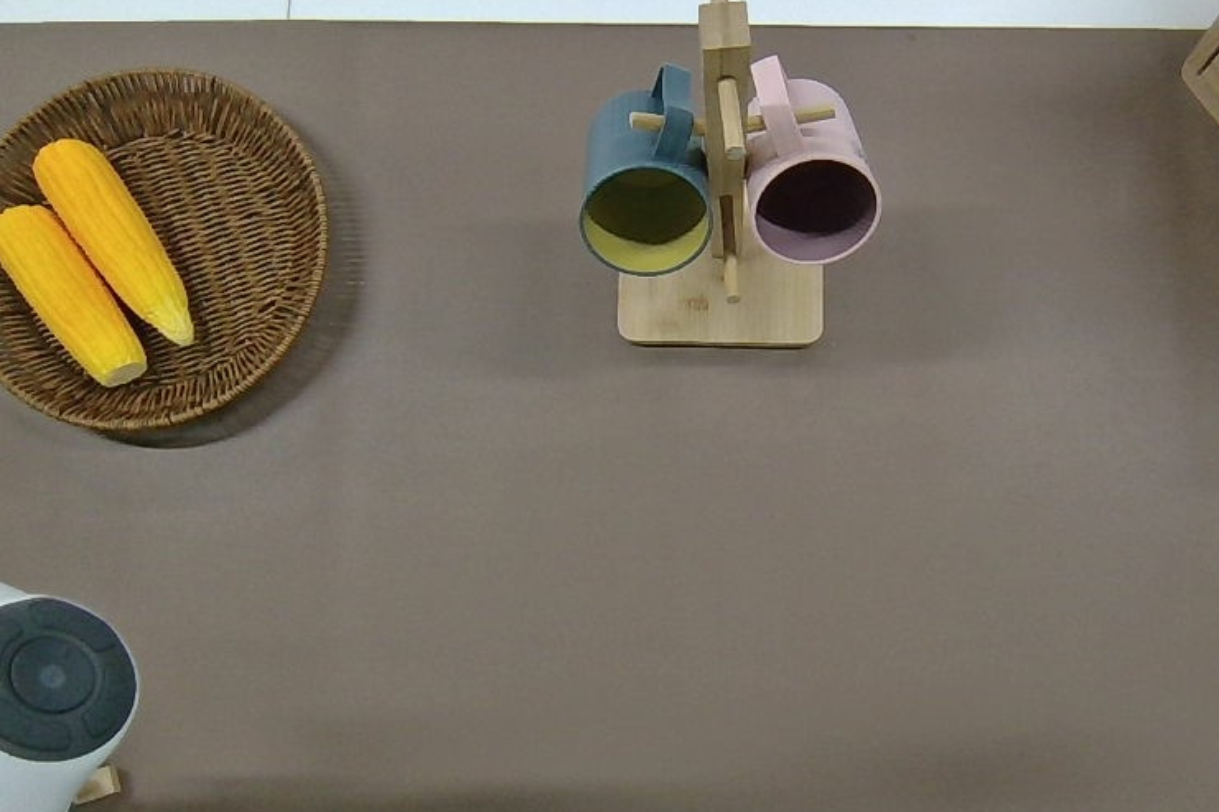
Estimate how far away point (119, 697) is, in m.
0.468
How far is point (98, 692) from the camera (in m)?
0.461
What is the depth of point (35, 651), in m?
0.451
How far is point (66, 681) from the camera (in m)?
0.455
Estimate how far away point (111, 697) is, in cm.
46.6
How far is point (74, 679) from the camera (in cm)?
45.7
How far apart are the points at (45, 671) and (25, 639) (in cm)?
1.5
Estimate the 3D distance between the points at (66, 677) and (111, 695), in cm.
1.8
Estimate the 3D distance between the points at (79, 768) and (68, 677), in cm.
3.6
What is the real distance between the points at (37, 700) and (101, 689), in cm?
2.5
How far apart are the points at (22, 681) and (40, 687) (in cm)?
0.7
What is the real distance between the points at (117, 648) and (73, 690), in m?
0.028
